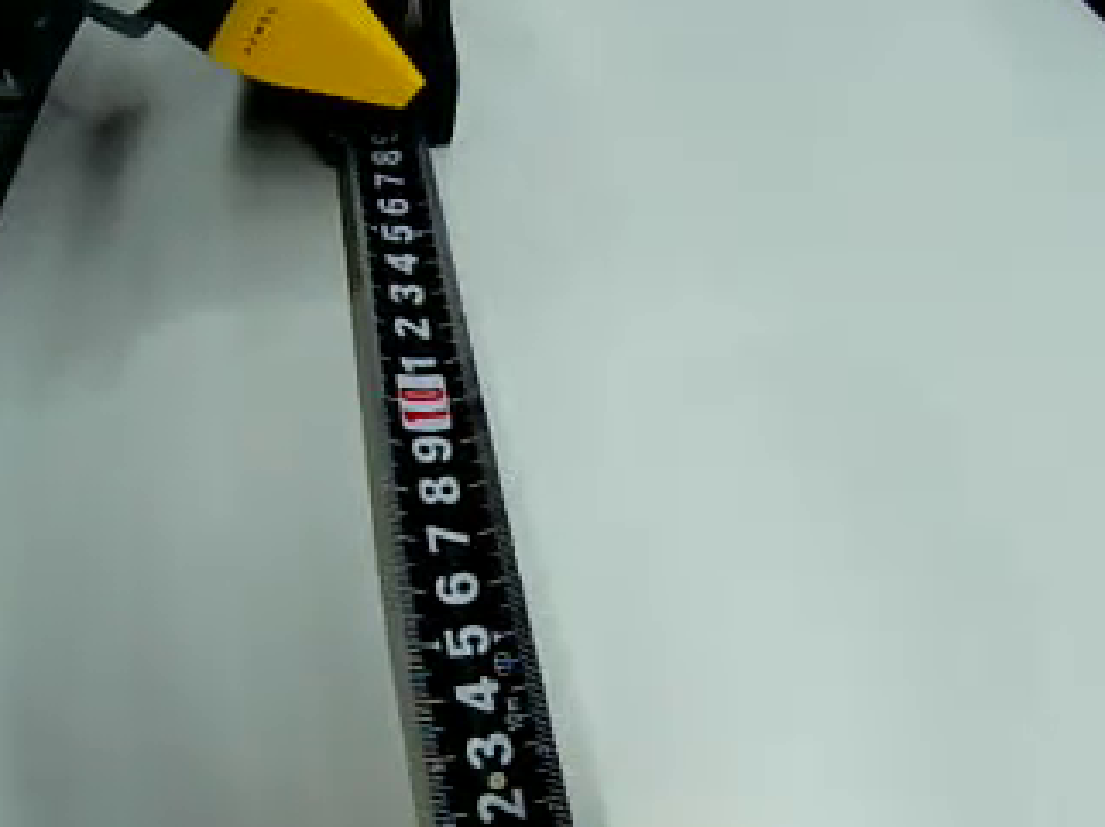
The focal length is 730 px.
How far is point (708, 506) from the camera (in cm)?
15.2
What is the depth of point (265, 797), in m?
0.133
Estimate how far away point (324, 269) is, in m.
0.175
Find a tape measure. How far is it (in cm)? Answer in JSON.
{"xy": [461, 636], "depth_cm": 11.8}
